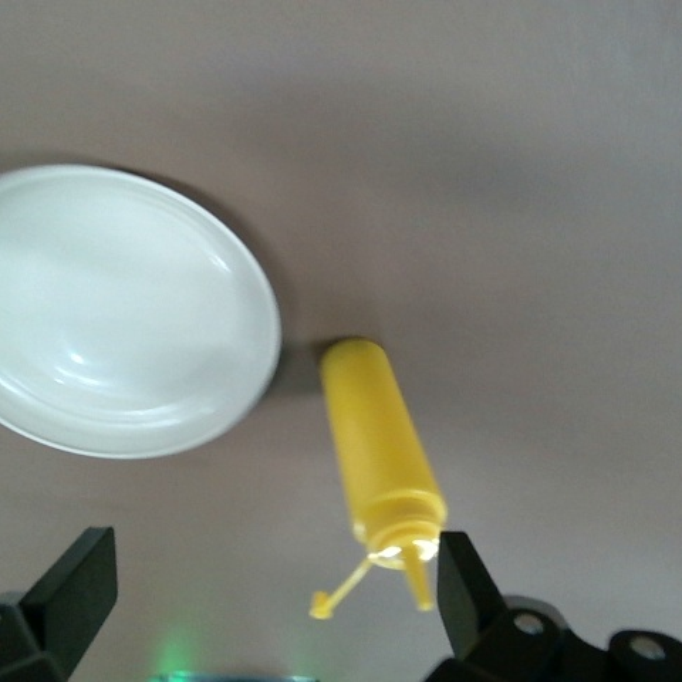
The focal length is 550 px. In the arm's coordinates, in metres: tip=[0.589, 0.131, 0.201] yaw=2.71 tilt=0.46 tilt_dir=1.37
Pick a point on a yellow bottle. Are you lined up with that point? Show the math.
Yellow bottle: pixel (395, 503)
Where the gripper would land: (259, 270)
Error right in the picture: about 0.058 m
Error up in the picture: about -0.076 m
Picture right, in the arm's axes = (cos(yaw), sin(yaw)) = (cos(2.71), sin(2.71)) = (-0.908, 0.418)
Picture up, in the arm's axes = (-sin(yaw), cos(yaw)) = (-0.418, -0.908)
Move = error right * picture right + error up * picture up = 0.058 * (-0.908, 0.418) + (-0.076) * (-0.418, -0.908) = (-0.021, 0.093) m
Goal = tip + move = (0.589, 0.131) + (-0.021, 0.093) = (0.568, 0.224) m
Distance to move = sqrt((-0.021)^2 + 0.093^2) = 0.095 m
Lined up (within 0.02 m)? 0.095 >= 0.02, so no
